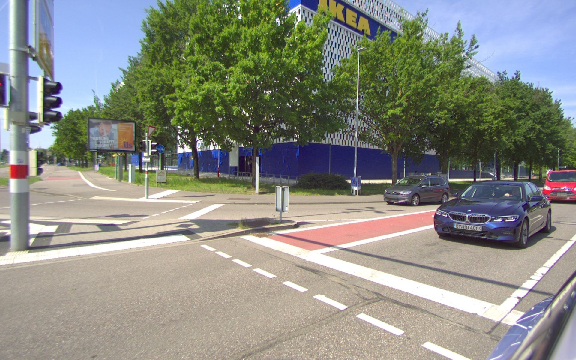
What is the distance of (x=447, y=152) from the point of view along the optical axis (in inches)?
1271

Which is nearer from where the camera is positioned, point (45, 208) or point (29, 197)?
point (45, 208)

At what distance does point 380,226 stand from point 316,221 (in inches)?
80.2

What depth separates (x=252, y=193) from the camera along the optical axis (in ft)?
63.7

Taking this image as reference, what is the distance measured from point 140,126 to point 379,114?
87.7 feet

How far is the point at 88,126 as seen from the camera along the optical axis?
2531 centimetres

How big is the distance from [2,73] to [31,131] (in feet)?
12.7

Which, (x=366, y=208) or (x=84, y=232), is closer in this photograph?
(x=84, y=232)

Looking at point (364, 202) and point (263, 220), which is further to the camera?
point (364, 202)

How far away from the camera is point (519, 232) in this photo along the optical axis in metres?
6.31

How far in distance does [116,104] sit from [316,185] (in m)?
27.8

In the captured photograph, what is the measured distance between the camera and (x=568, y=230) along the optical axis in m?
8.38

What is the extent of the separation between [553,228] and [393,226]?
4242mm

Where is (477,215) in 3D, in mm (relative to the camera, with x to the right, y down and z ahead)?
(4325, 844, 6660)

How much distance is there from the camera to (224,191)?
19917mm

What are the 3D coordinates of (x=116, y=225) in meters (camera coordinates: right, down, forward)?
(-4.56, 1.29, 8.10)

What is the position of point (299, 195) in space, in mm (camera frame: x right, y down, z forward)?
(988, 1179, 19407)

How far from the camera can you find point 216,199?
54.2 ft

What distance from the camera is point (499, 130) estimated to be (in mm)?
29448

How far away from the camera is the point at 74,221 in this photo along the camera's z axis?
8.72m

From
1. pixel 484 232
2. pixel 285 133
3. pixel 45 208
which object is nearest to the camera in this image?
pixel 484 232

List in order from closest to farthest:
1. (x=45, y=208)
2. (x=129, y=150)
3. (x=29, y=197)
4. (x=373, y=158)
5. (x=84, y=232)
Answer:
(x=84, y=232), (x=45, y=208), (x=29, y=197), (x=129, y=150), (x=373, y=158)

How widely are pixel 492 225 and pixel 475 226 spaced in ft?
1.05
